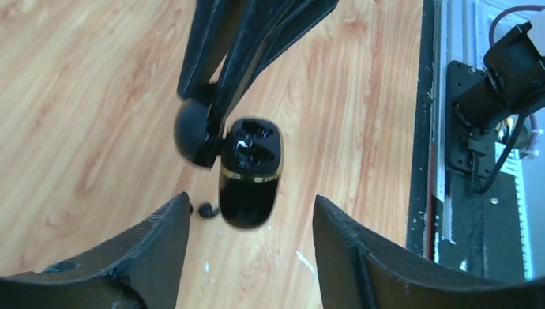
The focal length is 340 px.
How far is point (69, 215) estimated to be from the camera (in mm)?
329

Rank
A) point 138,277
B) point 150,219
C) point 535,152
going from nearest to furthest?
point 138,277 < point 150,219 < point 535,152

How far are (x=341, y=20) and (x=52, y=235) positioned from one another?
49.8cm

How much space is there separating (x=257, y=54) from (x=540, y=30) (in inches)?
15.79

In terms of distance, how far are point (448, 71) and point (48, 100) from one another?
22.31 inches

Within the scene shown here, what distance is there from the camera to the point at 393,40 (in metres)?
0.565

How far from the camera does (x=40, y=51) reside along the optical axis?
0.401 metres

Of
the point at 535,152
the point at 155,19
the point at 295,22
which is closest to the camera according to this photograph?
the point at 295,22

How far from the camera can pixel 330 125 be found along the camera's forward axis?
457mm

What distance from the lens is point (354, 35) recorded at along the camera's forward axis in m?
0.547

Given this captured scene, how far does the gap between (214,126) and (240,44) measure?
0.030m

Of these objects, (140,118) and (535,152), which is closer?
(140,118)

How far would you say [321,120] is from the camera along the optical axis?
1.499 feet

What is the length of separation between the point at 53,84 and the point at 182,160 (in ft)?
0.585

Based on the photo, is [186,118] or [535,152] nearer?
[186,118]

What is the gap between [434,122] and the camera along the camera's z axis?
1.653 ft

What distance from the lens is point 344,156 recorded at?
1.445 ft

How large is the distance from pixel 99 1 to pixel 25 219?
307 mm

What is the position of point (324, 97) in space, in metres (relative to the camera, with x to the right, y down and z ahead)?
(0.070, -0.078, 0.476)

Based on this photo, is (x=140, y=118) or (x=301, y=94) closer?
(x=140, y=118)

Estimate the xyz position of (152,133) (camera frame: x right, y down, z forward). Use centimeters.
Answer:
(-14.0, -2.4, 39.0)

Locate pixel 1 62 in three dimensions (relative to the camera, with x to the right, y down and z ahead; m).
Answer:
(-0.318, -0.109, 0.383)

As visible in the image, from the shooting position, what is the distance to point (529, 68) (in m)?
0.395
